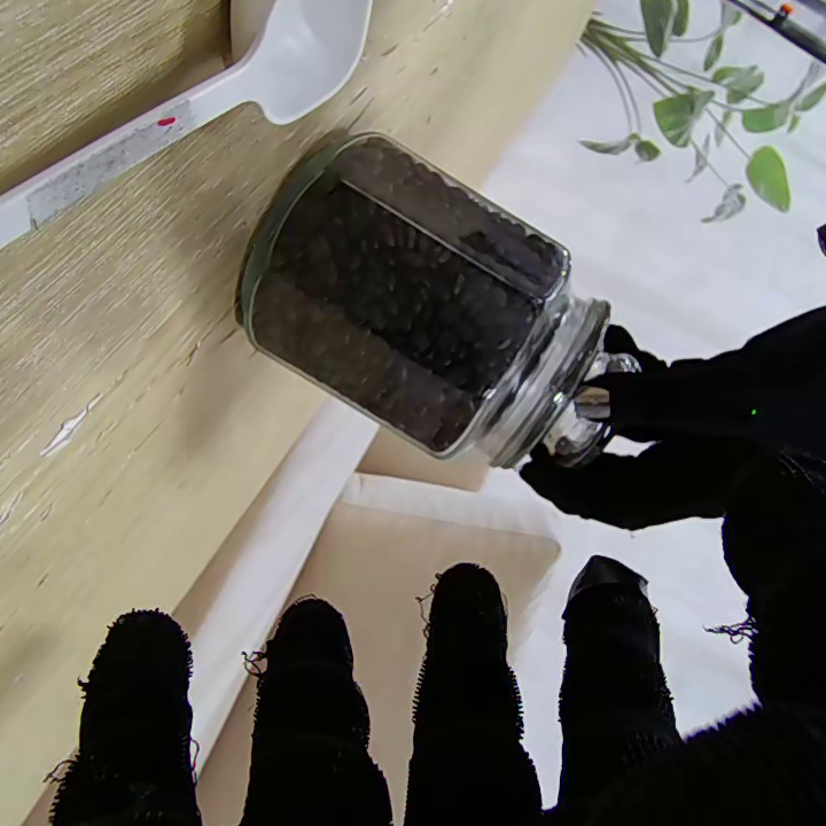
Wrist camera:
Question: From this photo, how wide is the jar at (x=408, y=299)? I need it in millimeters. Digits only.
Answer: 149

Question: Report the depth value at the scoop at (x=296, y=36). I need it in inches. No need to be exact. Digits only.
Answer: 7

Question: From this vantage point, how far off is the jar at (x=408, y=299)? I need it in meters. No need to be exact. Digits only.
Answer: 0.25

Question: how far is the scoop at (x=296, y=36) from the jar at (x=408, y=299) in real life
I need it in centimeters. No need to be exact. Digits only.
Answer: 10

